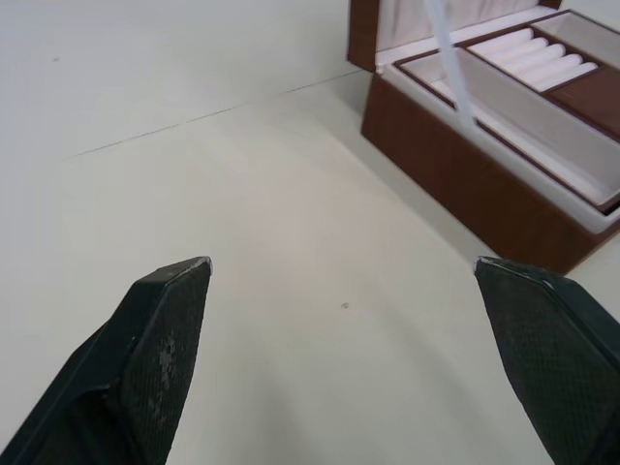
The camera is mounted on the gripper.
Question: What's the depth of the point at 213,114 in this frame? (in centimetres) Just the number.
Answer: 30.2

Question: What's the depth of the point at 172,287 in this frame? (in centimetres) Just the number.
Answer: 7.5

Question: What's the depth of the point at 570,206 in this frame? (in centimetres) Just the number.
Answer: 18.5

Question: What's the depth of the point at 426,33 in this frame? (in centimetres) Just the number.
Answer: 28.8

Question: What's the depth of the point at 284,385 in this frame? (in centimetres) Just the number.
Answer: 16.5

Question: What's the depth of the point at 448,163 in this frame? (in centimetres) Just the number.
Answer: 23.4

